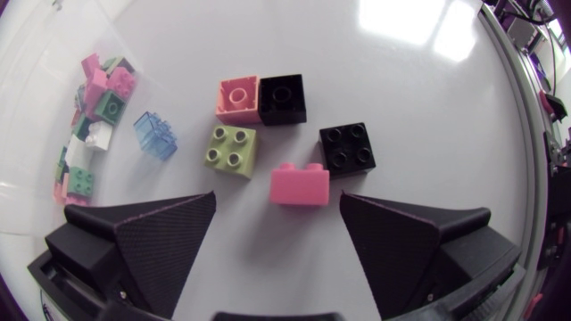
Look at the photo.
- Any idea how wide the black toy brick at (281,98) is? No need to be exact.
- about 3 centimeters
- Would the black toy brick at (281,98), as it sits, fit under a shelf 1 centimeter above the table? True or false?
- false
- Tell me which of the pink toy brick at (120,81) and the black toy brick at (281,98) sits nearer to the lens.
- the black toy brick
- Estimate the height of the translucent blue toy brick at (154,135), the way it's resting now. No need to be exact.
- about 3 centimeters
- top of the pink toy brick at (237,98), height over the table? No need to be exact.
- about 2 centimeters
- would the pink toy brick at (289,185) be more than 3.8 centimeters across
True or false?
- false
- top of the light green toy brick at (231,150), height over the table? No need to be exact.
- about 2 centimeters
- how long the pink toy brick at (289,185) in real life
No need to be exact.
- about 3 centimeters
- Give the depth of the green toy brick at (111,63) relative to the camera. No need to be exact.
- about 16 centimeters
